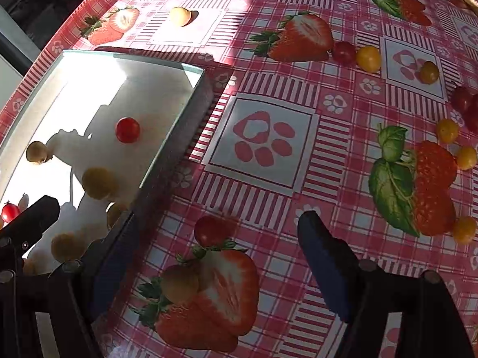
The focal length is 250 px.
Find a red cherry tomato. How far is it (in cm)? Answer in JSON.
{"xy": [127, 130], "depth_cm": 19.6}
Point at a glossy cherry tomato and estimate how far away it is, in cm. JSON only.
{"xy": [211, 231], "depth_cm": 14.9}
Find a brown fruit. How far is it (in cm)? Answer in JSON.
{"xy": [98, 181], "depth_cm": 17.5}
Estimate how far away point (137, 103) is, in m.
0.224
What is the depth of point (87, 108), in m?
0.239
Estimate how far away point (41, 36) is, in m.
1.302
